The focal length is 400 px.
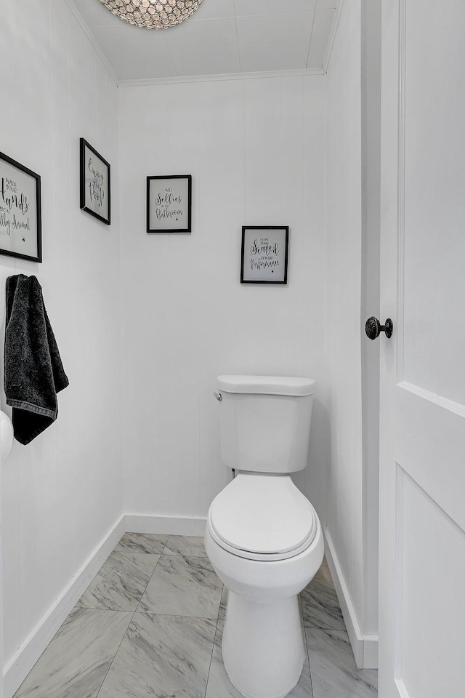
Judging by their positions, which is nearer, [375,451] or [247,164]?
[375,451]

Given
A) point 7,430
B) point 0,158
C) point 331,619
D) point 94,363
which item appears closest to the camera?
point 7,430

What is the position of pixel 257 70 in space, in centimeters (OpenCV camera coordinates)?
(12, -129, 184)

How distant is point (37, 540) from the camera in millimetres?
1258

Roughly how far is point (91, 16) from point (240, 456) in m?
1.83

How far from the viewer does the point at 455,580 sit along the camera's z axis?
0.57 m

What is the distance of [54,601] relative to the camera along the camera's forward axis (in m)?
1.36

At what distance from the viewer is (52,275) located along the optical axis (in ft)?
4.49

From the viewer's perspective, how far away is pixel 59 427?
141 cm

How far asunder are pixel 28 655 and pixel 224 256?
1.65 meters

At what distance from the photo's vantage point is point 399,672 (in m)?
0.78

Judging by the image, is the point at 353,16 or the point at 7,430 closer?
the point at 7,430

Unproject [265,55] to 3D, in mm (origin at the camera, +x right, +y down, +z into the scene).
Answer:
(145, -1285, 1740)

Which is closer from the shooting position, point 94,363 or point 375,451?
point 375,451

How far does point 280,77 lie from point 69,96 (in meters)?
0.97

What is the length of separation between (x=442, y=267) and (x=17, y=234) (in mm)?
1125

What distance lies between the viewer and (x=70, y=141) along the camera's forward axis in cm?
148

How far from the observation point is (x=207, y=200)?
1.92m

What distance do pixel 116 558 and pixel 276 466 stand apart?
85cm

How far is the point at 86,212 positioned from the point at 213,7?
0.89 m

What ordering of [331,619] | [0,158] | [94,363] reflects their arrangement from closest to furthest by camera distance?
[0,158] < [331,619] < [94,363]

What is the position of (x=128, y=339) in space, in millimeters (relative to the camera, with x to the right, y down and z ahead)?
(-523, -46, 1991)

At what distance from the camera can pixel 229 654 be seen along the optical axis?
1.20 metres
